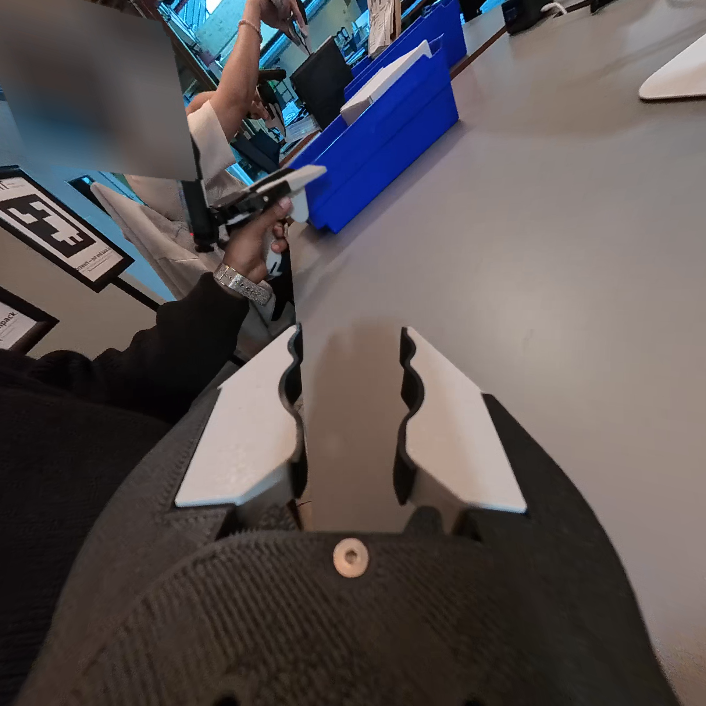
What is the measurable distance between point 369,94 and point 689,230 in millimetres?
457

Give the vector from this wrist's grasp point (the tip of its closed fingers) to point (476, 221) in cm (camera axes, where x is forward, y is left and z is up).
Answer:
(13.4, -11.9, 11.3)

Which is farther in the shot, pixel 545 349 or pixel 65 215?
pixel 65 215

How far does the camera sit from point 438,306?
24.9 cm

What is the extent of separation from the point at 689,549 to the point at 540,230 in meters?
0.209

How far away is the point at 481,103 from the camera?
455 mm

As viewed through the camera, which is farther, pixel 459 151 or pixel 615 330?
pixel 459 151

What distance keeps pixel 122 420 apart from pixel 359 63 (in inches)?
58.36

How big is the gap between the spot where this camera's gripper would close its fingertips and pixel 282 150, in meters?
2.408

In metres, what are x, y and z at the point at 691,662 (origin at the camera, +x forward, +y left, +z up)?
(0.089, -0.102, -0.093)

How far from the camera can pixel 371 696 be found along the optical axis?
3.7 cm

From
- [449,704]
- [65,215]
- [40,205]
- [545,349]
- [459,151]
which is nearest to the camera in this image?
[449,704]

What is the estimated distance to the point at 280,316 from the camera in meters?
1.375

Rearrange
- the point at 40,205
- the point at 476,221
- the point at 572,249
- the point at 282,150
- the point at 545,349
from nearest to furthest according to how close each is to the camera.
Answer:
the point at 545,349, the point at 572,249, the point at 476,221, the point at 40,205, the point at 282,150

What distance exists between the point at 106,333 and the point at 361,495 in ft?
11.529

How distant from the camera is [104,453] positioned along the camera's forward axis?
256mm

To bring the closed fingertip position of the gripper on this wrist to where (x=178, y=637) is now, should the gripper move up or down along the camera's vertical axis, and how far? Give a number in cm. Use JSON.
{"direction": "down", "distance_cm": 5.4}

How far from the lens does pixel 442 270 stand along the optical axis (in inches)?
10.78

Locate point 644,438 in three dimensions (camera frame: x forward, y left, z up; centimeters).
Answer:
(12.4, -12.2, -3.6)

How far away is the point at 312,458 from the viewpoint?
9.11 inches

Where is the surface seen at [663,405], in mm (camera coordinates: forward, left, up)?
(127, -133, -22)

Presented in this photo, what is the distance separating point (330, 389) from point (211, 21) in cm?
742.7

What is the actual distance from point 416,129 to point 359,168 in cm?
10.4

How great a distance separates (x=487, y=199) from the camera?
298 millimetres

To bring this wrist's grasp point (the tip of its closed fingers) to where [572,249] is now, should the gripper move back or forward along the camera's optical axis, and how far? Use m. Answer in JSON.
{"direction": "forward", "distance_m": 0.048}

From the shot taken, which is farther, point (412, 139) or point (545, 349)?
point (412, 139)

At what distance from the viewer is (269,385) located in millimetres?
93
